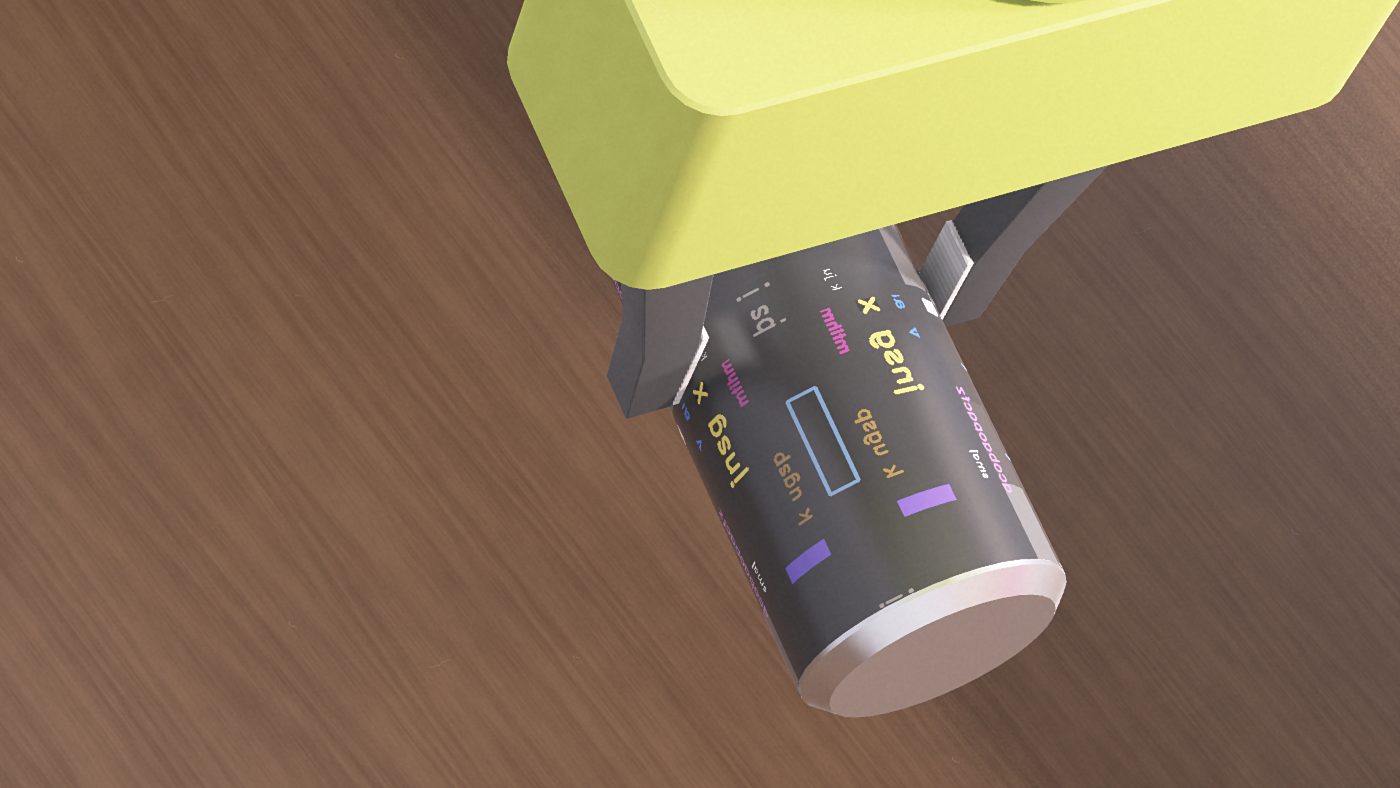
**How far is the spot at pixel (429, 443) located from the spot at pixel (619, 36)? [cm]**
116 centimetres

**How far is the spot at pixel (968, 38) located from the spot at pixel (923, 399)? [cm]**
13 centimetres

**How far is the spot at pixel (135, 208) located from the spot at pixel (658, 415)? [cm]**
24 centimetres

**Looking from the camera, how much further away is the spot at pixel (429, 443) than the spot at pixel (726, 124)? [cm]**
116 centimetres

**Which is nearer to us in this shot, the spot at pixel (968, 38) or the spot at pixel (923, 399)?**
The spot at pixel (968, 38)

